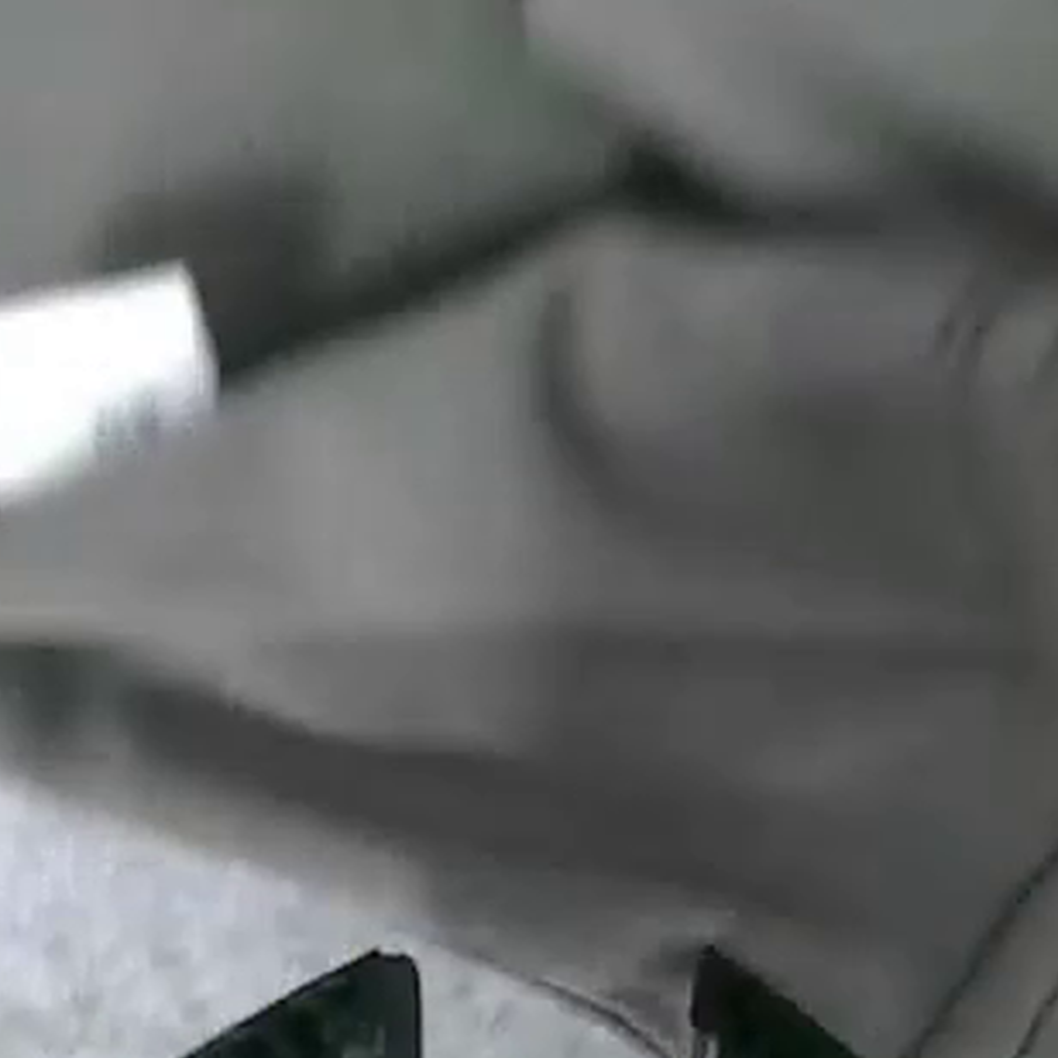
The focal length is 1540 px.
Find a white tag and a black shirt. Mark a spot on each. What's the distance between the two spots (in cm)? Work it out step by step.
White tag: pixel (80, 379), depth ≈ 13.5 cm
Black shirt: pixel (771, 613), depth ≈ 14.0 cm
Offset in the image plane ≈ 6.4 cm
Depth offset = 14.0 - 13.5 = 0.5 cm
Distance = √(offset in the image plane² + depth offset²) = √(6.4² + 0.5²) = 6.4 cm
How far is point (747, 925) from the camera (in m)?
0.155
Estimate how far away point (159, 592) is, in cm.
14.4
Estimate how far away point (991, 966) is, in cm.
15.5
